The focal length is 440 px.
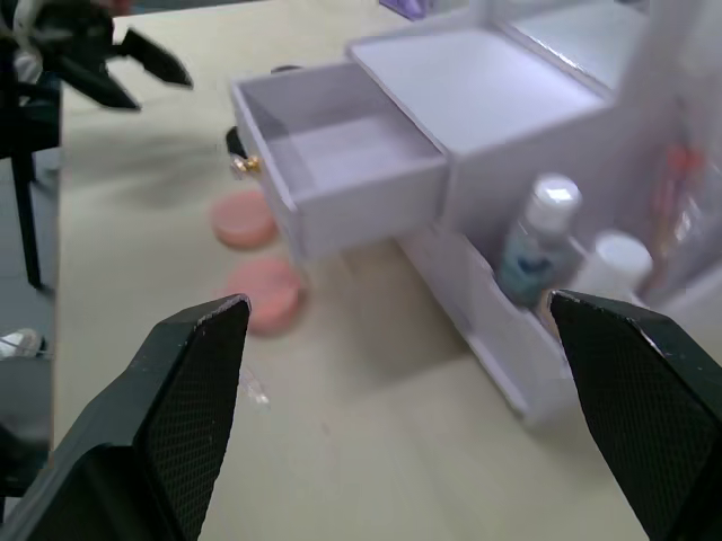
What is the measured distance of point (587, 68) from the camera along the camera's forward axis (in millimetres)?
302

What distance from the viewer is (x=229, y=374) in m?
0.087

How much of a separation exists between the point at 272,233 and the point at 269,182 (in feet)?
0.358

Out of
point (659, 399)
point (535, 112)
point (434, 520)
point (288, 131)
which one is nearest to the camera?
point (659, 399)

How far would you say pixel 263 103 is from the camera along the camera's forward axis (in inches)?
12.54

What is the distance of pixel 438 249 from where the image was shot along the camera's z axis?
0.302 m

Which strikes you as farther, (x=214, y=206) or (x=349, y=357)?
(x=214, y=206)

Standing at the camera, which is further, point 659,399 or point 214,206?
point 214,206

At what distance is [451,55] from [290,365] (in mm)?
255

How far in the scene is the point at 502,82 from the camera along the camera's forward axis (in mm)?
305

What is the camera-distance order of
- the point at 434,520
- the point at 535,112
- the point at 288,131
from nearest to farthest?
the point at 434,520 < the point at 535,112 < the point at 288,131

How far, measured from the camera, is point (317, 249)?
25.7cm

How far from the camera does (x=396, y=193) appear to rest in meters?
0.251

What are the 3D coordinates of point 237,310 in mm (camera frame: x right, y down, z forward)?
(-26, 9, 94)

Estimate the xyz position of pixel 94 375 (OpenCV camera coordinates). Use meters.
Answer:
(-0.173, 0.071, 0.284)

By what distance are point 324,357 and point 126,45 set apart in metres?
0.339

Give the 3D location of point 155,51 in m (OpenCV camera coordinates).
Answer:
(-0.189, -0.197, 0.401)

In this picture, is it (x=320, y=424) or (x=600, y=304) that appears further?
(x=320, y=424)

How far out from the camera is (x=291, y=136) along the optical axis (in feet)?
1.082

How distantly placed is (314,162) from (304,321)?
112 millimetres

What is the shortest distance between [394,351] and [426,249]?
0.247 feet

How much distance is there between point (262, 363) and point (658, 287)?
0.244m

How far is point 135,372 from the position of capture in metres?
0.065
